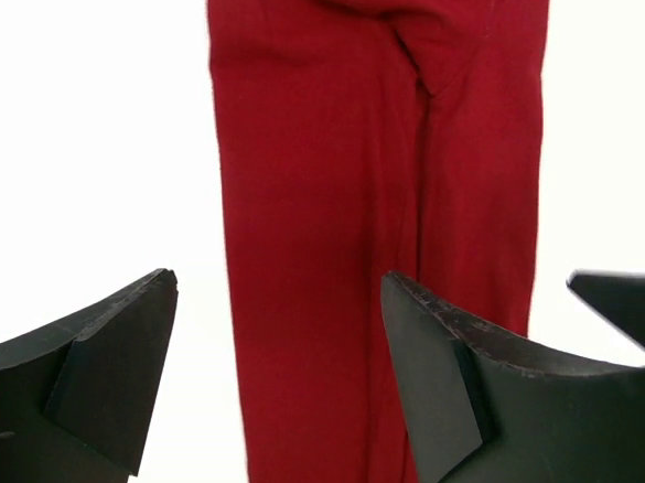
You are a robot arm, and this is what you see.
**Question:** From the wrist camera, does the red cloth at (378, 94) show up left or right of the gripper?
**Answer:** right

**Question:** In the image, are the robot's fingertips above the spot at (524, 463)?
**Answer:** yes

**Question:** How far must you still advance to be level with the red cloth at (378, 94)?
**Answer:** roughly 18 cm

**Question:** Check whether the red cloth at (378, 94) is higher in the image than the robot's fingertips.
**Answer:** yes

